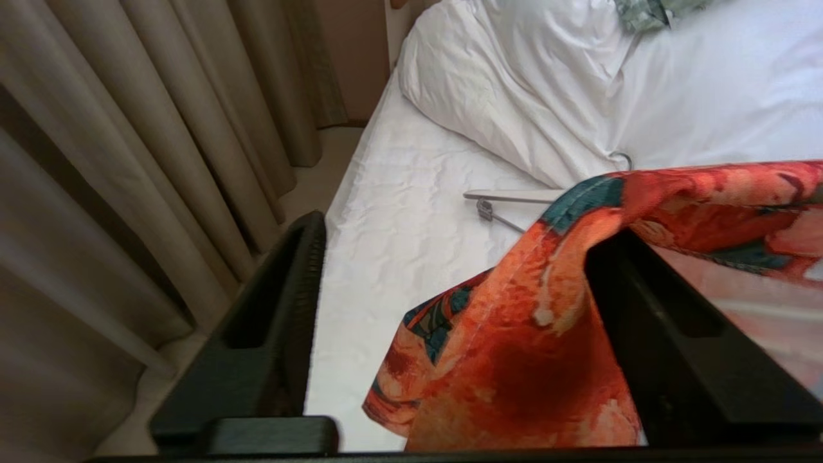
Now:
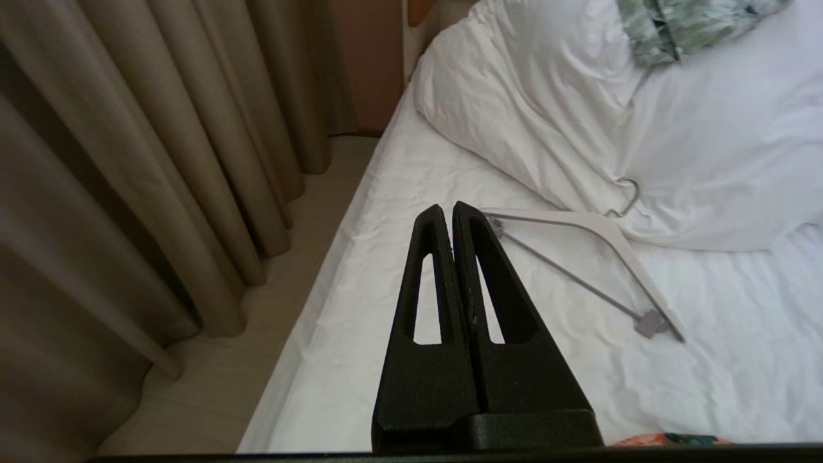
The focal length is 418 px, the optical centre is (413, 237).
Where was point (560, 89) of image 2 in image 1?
[546, 62]
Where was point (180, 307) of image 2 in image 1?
[172, 306]
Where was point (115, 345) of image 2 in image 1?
[105, 348]
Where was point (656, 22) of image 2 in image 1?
out of view
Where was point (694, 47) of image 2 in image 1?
[684, 10]
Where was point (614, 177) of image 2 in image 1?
[606, 152]
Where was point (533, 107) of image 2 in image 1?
[520, 83]
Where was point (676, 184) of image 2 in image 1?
[670, 156]
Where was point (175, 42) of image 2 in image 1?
[148, 33]
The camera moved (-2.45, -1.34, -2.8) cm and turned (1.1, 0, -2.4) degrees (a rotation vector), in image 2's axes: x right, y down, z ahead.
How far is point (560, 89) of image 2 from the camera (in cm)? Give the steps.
Same point in image 1: (546, 62)
Lens distortion: small
With the camera's turn undone = (546, 62) rotated by (-1.1, 0, 2.4) degrees = (552, 77)
Disparity in y = 77 − 89 = -12 px
Pixels from centre = 77 − 237 = -160 px
Depth = (focal length × move down − pixels from centre × move ahead) / disparity = (418 × (-1.34) − (-160) × (-2.8)) / (-12) = (-560.12 − 448) / (-12) = -1008.12 / (-12) = 84.0 cm
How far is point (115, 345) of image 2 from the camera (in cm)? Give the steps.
Same point in image 1: (105, 348)
Lens distortion: small
With the camera's turn undone = (105, 348) rotated by (-1.1, 0, 2.4) degrees = (99, 344)
Disparity in x = 99 − 115 = -16 px
Pixels from centre = 99 − 413 = -314 px
Depth = (focal length × move right − pixels from centre × move ahead) / disparity = (418 × (-2.45) − (-314) × (-2.8)) / (-16) = (-1024.1 − 879.2) / (-16) = -1903.3 / (-16) = 119.0 cm
